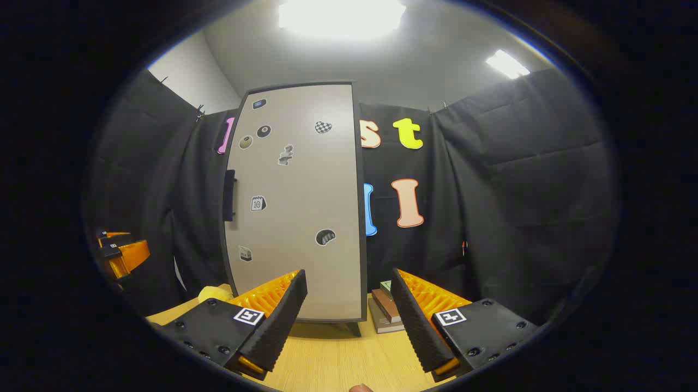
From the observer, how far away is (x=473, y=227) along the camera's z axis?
2.361ft

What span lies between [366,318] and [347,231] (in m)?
0.296

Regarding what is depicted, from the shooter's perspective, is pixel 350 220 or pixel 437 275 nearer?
pixel 350 220

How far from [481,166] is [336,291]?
36.70 inches

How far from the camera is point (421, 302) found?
85 millimetres

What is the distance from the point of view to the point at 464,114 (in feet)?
2.606

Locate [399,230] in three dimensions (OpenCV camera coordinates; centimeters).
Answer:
(28.5, 19.9, 96.3)

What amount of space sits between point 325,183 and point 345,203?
0.231 feet

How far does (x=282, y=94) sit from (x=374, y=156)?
2.195 ft

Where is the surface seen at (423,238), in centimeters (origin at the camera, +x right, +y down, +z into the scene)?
(42.3, 25.2, 92.0)

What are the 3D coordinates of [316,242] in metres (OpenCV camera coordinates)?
(-0.078, 0.111, 0.390)

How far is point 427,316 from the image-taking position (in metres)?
0.068

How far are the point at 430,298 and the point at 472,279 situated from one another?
883 millimetres

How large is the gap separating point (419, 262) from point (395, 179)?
569mm

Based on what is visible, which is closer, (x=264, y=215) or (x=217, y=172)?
(x=264, y=215)

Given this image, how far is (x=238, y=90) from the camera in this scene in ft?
6.064

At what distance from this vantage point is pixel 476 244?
0.683 m

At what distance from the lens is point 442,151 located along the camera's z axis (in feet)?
3.018

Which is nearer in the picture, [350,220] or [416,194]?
[350,220]

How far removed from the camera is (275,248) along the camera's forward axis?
0.382 meters

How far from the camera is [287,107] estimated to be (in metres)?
0.419
